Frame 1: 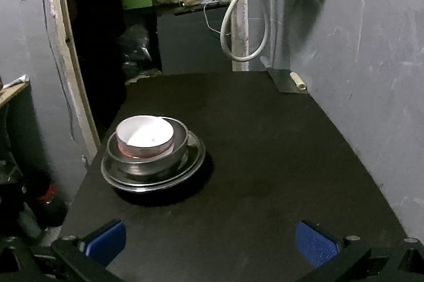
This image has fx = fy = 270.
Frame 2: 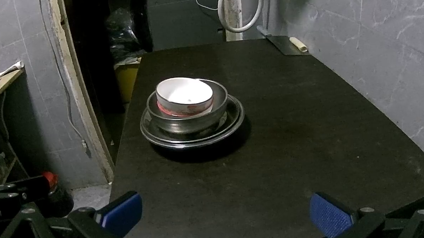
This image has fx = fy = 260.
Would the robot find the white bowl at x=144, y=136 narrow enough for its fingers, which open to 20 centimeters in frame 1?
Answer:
yes
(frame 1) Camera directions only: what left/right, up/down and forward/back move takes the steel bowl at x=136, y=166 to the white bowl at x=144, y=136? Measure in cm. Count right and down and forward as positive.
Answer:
[+0.8, -4.4, +1.6]
